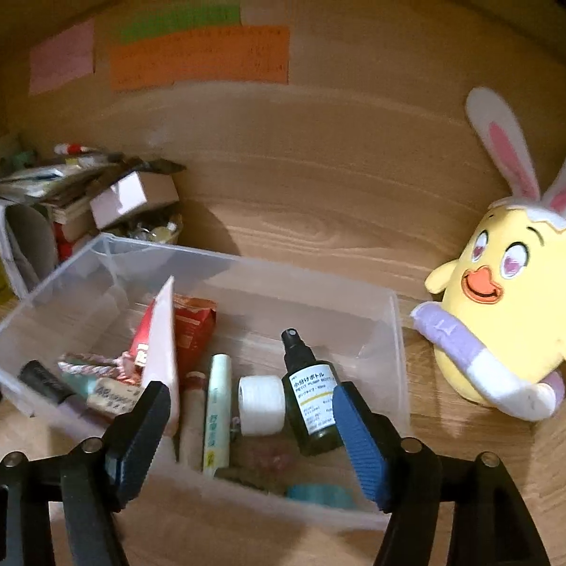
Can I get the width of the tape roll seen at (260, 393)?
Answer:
2.8 centimetres or so.
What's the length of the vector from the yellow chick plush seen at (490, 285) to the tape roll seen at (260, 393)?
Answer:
It's about 18.2 centimetres.
